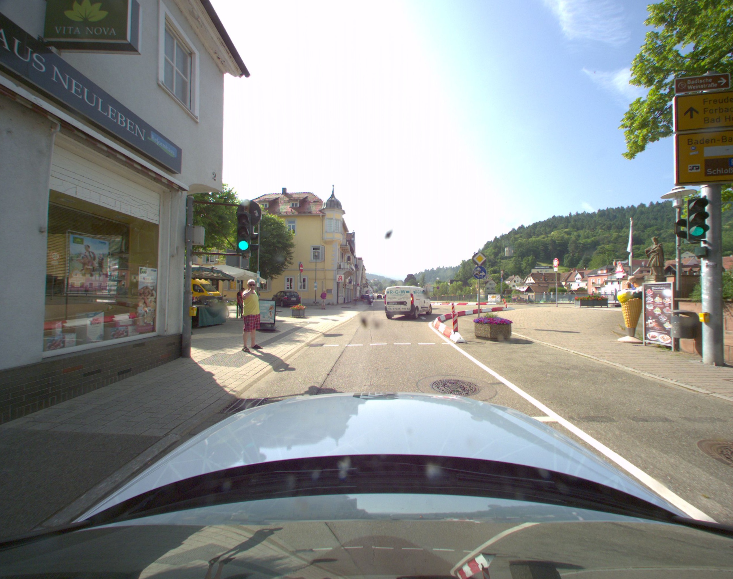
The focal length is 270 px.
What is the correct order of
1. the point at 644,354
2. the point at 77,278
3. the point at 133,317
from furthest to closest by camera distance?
the point at 644,354 > the point at 133,317 > the point at 77,278

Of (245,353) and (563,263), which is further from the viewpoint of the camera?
(563,263)

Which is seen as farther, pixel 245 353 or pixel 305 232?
pixel 305 232

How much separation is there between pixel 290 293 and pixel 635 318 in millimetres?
24244

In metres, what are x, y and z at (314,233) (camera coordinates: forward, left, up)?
(32.08, 6.63, 6.29)

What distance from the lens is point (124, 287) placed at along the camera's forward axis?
5.43 metres

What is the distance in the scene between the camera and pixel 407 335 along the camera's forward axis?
9552mm

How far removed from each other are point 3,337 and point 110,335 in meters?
1.69

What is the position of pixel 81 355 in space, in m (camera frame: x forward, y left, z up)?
(3.82, 4.05, -0.93)

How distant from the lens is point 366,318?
635 inches

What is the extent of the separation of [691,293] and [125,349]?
1165cm

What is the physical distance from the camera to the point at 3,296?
10.00 ft

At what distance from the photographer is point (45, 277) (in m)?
3.43

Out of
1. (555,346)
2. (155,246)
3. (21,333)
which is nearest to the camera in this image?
(21,333)

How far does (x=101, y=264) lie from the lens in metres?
4.71

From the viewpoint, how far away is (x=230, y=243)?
6092mm

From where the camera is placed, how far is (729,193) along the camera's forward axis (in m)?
7.13

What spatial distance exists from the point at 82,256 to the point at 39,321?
56.6 inches

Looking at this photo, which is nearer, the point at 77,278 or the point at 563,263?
the point at 77,278

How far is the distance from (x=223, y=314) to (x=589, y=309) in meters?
18.4

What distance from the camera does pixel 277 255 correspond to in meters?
26.4

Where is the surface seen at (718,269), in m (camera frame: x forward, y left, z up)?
(6.71, -8.48, 0.44)

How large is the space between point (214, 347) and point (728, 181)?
11.8 metres
